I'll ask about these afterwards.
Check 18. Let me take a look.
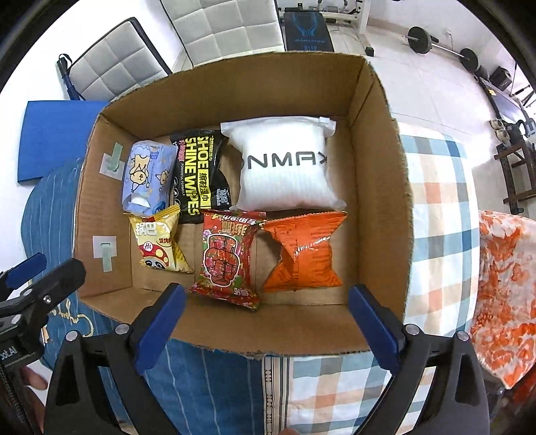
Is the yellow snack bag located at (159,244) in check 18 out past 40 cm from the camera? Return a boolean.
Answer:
False
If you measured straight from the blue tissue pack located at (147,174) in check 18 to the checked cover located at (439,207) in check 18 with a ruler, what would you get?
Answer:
Around 38.8 cm.
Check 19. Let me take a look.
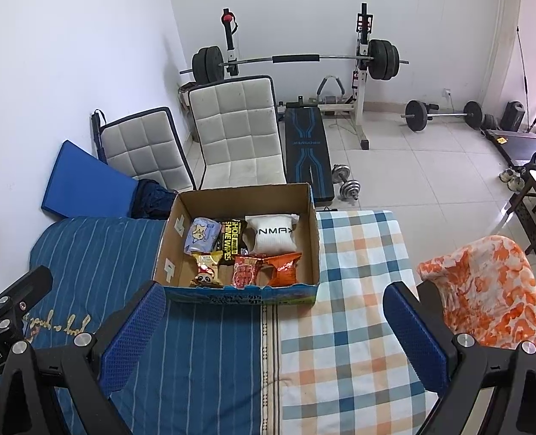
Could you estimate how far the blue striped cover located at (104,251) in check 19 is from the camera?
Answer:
Around 65.5 cm.
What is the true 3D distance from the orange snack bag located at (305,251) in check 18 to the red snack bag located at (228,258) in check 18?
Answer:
Around 8.6 cm.
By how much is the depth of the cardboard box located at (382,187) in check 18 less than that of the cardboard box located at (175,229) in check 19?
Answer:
42.9 cm.
